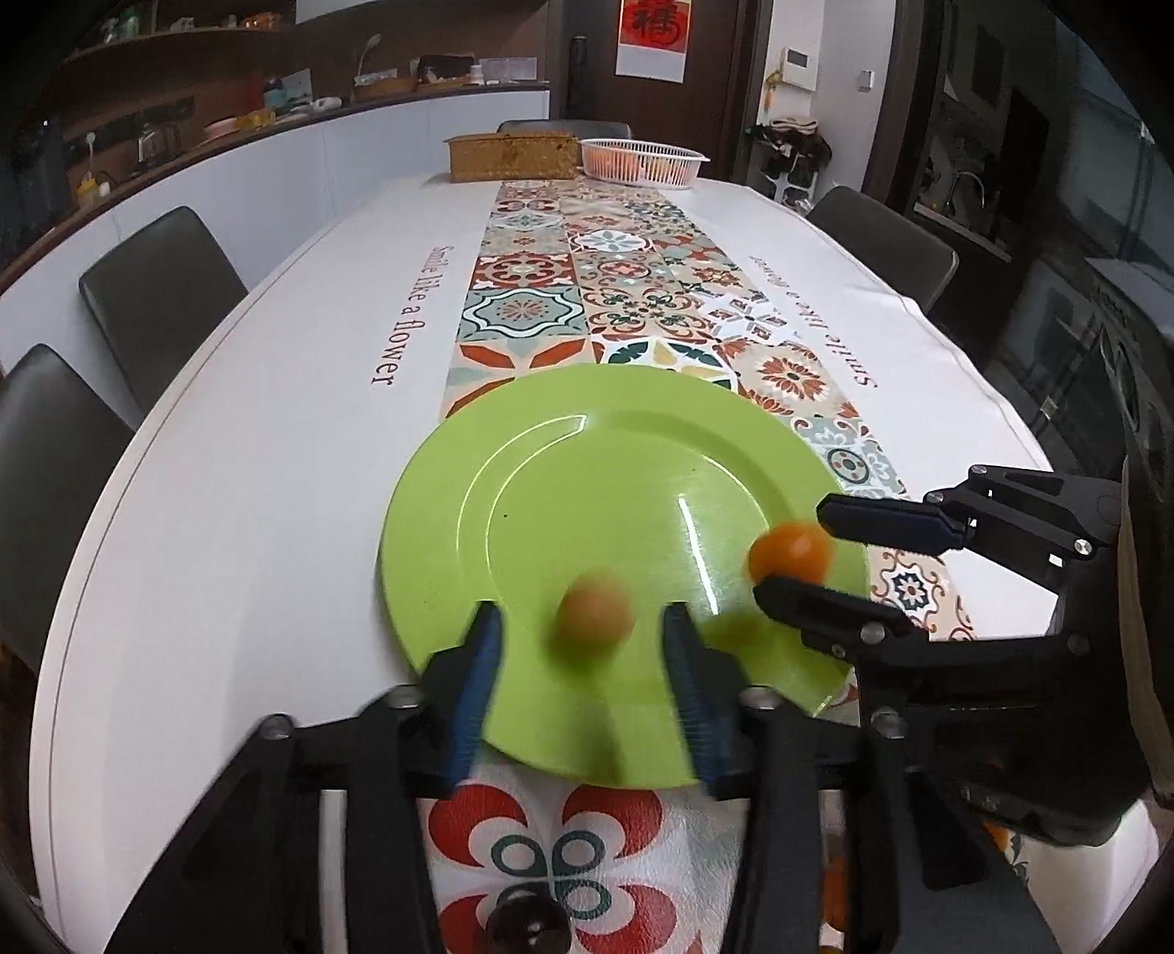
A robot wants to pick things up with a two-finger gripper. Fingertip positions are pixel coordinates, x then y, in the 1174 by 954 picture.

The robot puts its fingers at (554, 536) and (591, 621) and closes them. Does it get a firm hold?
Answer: No

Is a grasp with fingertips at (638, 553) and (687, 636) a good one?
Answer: No

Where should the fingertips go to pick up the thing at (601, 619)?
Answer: [[532, 609], [652, 632]]

